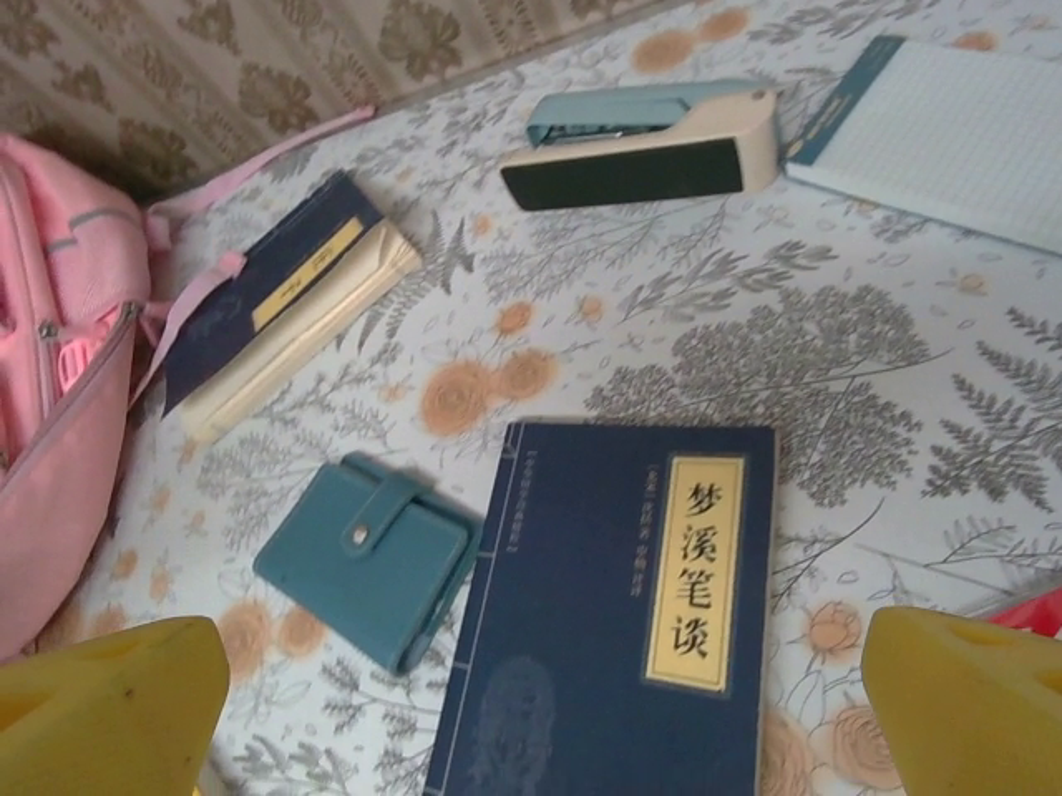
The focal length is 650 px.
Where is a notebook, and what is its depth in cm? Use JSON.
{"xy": [946, 133], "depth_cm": 30.3}
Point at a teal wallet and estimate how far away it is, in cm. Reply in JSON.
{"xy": [374, 554], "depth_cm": 31.3}
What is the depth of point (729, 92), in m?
0.33
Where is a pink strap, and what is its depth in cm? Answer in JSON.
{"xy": [168, 214], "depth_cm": 56.2}
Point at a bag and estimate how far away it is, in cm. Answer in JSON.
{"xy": [78, 244], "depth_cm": 47.5}
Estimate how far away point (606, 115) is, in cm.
36.4
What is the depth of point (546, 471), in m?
0.31
